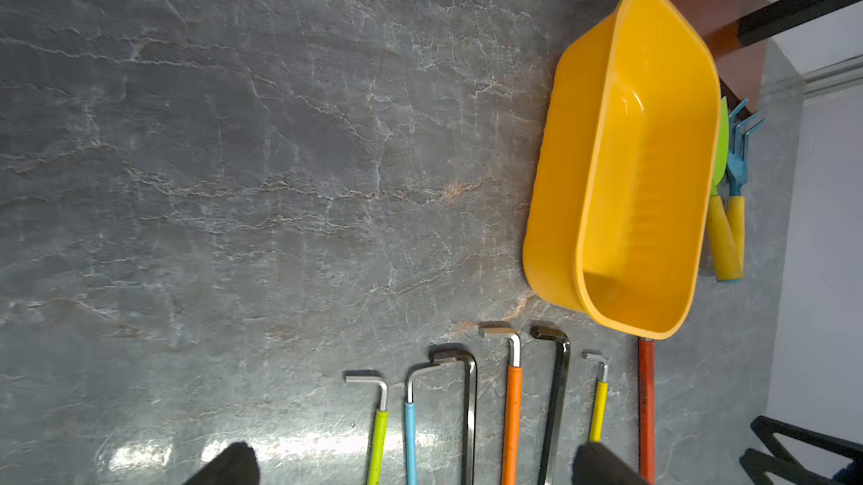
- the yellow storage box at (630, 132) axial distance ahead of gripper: 30.5 centimetres.
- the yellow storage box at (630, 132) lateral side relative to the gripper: Right.
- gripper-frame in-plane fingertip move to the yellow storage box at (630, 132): Right by 22.9 centimetres, up by 5.3 centimetres.
